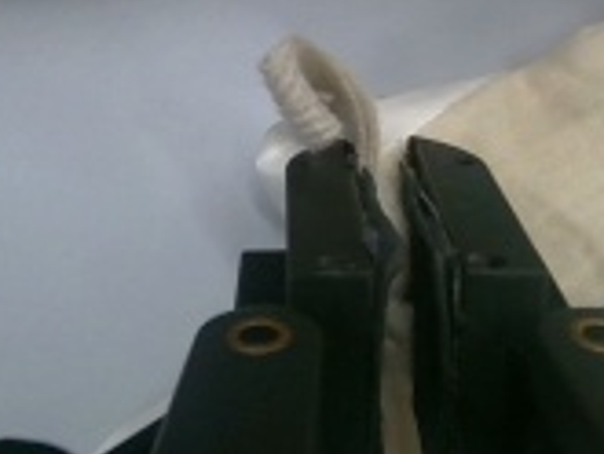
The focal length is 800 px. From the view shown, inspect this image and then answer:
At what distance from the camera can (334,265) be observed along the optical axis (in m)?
0.078

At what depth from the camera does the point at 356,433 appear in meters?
0.081

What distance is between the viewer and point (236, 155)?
11.2 centimetres

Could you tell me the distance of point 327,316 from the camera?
0.078m

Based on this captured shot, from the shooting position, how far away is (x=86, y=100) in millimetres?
136

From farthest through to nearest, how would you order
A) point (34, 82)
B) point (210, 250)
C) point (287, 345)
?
1. point (34, 82)
2. point (210, 250)
3. point (287, 345)

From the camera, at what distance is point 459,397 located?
0.259ft

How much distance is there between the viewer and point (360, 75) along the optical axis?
12.8 cm

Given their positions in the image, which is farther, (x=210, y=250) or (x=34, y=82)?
(x=34, y=82)

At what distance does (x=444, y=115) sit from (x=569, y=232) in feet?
0.076

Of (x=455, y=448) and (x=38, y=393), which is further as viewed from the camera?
(x=38, y=393)

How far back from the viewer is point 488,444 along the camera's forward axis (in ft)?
0.262

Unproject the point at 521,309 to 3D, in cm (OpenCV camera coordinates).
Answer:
(2.1, 0.8, 7.6)

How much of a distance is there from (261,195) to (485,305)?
0.041 m

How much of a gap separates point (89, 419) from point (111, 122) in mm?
49

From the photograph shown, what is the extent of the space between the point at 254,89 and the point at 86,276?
39 mm

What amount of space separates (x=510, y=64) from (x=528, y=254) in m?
0.051

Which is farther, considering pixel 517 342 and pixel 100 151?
pixel 100 151

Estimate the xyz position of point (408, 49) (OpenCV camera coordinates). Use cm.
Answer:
(1.8, -3.0, 13.3)

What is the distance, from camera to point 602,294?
0.090 meters

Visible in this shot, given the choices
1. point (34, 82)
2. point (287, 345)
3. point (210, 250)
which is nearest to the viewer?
point (287, 345)

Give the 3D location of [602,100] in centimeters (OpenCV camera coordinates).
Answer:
(3.9, -1.6, 10.2)
